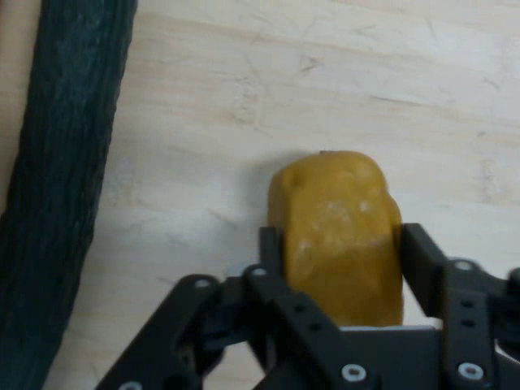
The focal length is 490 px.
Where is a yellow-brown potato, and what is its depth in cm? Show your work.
Pixel: (341, 236)
Edges: (282, 240), (400, 238)
Apparent size = sqrt((400 - 282)**2 + (240 - 238)**2) = 118 px
Actual size ~ 4.5 cm
Depth = focal length * actual size / apparent size = 490 * 4.5 / 118 = 18.7 cm
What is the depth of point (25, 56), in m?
0.230
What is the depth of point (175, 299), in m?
0.131
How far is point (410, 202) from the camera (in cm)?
25.2
